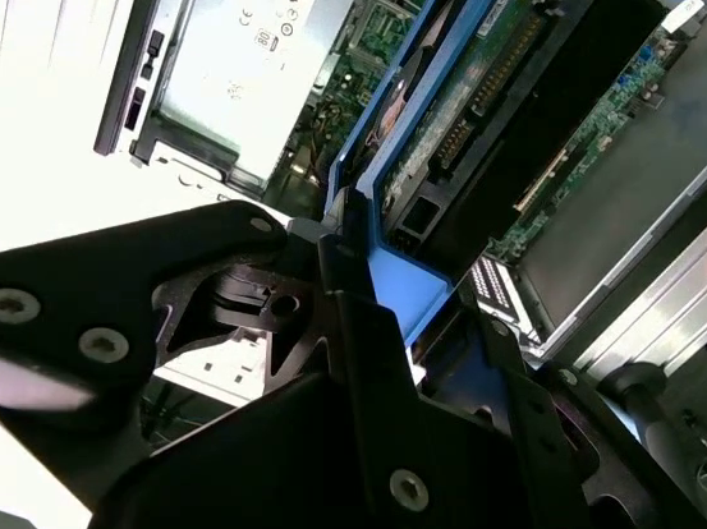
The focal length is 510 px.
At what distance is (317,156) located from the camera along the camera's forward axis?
44.5cm

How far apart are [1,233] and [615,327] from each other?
68.1cm

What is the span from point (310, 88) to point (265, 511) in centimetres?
27.3

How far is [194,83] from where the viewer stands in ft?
0.98

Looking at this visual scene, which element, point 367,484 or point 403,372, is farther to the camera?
point 403,372

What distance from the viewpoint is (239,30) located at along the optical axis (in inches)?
11.18

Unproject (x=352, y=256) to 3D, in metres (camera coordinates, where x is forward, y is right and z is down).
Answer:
(0.115, 0.000, -0.002)

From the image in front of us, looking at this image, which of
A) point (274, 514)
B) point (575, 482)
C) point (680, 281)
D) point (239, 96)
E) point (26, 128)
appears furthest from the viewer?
point (680, 281)

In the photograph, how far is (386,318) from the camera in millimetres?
97

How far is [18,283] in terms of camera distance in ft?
0.23

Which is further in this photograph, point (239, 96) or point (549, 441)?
point (239, 96)

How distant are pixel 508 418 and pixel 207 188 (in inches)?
10.36

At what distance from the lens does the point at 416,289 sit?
0.14 m

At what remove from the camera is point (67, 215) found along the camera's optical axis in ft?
1.71

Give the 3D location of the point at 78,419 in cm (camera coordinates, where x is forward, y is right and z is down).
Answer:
(6.5, -3.6, 2.0)

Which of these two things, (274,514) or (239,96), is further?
(239,96)

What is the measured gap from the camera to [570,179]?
0.46 m

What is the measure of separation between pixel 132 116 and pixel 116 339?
0.882ft

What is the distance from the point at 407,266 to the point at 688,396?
188.0 centimetres

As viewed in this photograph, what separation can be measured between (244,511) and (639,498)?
0.08m

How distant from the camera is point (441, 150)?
0.13m

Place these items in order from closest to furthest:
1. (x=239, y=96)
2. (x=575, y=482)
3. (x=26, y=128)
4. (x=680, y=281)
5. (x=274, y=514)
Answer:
1. (x=274, y=514)
2. (x=575, y=482)
3. (x=239, y=96)
4. (x=26, y=128)
5. (x=680, y=281)

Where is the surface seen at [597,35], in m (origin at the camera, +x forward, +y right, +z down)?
(0.105, 0.051, -0.048)
